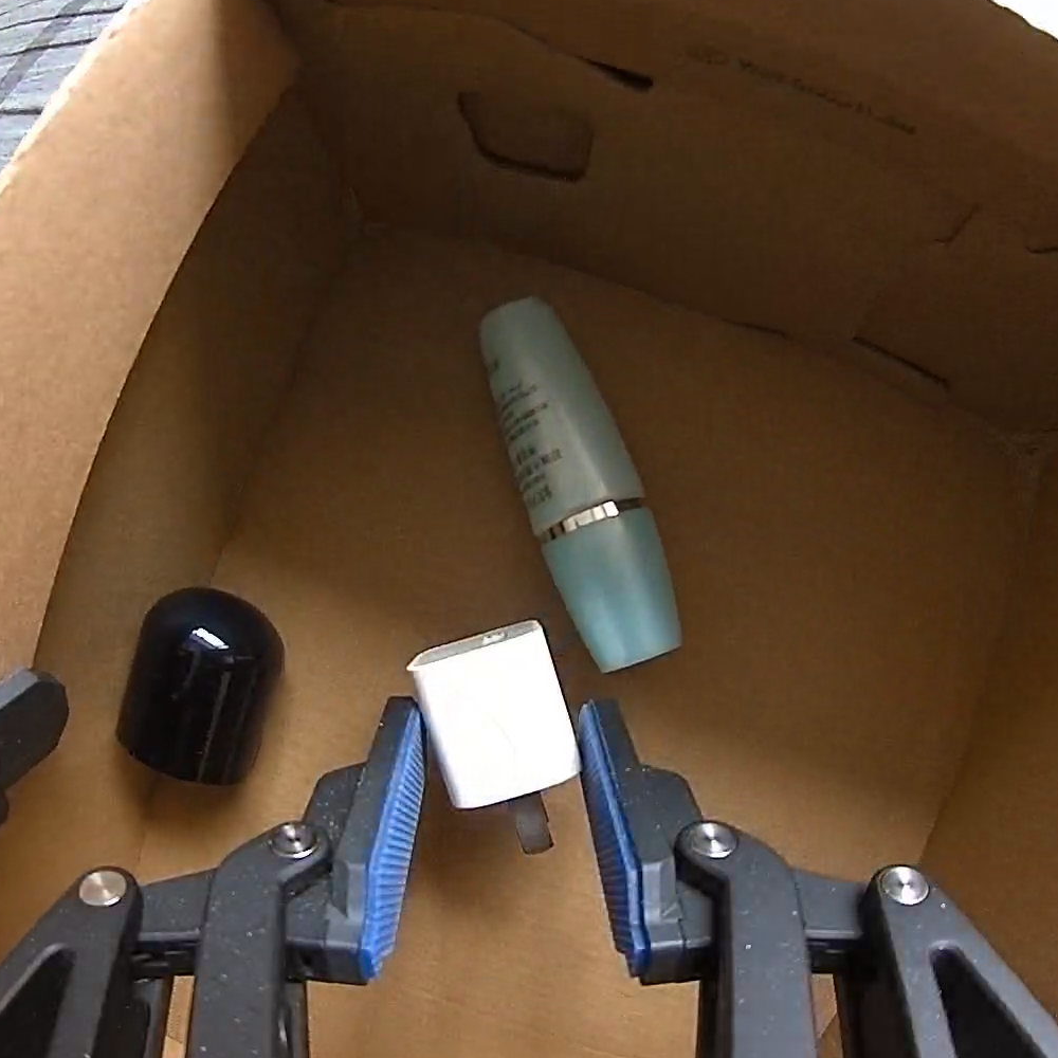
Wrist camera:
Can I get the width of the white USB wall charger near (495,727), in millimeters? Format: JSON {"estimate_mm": 25}
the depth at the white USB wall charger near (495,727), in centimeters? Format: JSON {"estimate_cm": 10.9}
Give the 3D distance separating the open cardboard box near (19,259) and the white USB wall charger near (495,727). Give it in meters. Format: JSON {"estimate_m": 0.110}
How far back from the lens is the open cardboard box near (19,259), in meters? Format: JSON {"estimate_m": 0.071}
